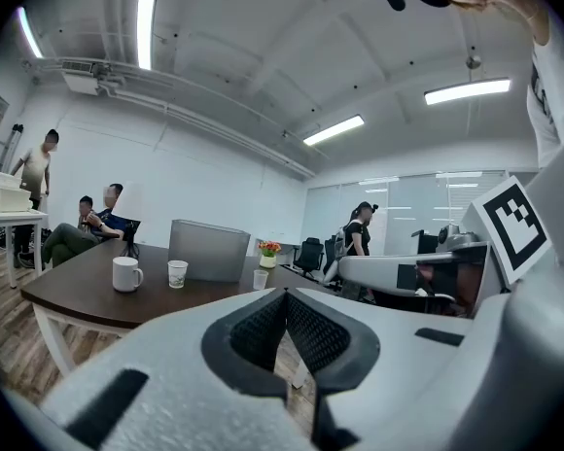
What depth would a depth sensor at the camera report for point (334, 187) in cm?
341

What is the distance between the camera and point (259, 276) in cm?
63

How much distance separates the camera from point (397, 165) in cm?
225

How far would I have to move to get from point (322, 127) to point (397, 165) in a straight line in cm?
184

